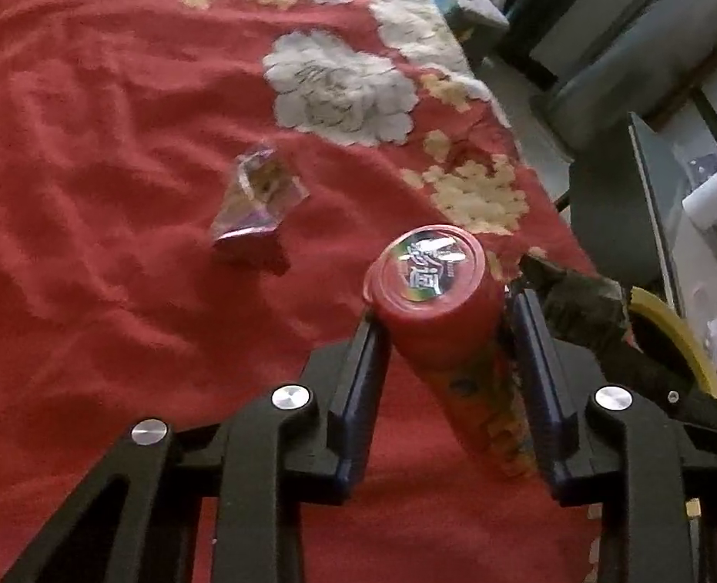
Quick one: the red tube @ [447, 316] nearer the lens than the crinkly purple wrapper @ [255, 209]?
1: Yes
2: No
1
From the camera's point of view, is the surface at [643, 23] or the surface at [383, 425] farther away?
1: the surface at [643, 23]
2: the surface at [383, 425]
1
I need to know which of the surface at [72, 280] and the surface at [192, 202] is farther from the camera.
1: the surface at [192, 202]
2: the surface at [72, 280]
1
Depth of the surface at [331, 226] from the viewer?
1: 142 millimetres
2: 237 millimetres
2
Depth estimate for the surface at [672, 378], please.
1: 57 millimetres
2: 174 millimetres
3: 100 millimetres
2
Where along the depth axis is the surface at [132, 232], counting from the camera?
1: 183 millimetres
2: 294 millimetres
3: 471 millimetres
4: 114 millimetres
1
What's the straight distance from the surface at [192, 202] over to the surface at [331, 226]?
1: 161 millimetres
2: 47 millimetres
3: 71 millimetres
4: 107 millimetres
3
